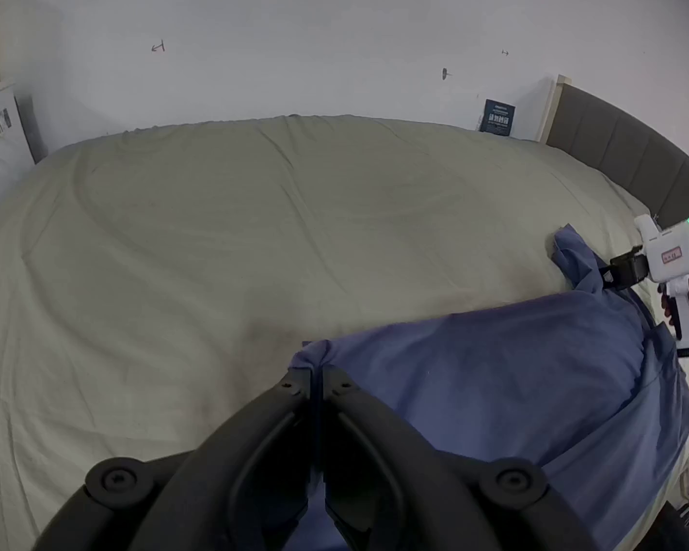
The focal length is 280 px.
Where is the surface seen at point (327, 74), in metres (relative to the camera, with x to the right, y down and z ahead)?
(-0.040, -0.640, 0.725)

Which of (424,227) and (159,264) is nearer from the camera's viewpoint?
(159,264)

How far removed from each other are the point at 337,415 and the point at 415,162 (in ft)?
1.813

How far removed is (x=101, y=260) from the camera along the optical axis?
249 mm

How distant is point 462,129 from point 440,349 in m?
0.911

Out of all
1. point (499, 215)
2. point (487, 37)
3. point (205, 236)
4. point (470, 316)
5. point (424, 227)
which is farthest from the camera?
point (487, 37)

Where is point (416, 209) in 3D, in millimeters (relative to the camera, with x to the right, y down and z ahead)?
(109, -97, 397)

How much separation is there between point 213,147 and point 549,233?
0.692m

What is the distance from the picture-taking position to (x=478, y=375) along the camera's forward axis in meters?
0.213

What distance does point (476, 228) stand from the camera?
383 mm

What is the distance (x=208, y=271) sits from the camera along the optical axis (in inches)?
10.55

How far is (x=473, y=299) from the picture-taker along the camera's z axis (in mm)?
287

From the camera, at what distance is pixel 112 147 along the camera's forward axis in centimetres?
50.7

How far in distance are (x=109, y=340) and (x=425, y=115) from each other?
1097mm

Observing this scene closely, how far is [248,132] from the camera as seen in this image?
58.8 centimetres

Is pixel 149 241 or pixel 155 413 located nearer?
pixel 155 413

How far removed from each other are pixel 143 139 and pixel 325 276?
68.7cm

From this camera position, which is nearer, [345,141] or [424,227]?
[424,227]

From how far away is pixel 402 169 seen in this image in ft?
1.617

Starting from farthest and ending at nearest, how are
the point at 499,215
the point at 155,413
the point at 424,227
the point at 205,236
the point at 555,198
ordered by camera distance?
the point at 555,198, the point at 499,215, the point at 424,227, the point at 205,236, the point at 155,413

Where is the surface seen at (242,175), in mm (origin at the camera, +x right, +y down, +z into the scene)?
(-169, -166, 418)

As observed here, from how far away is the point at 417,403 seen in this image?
0.189 meters

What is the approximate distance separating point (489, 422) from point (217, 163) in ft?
1.799
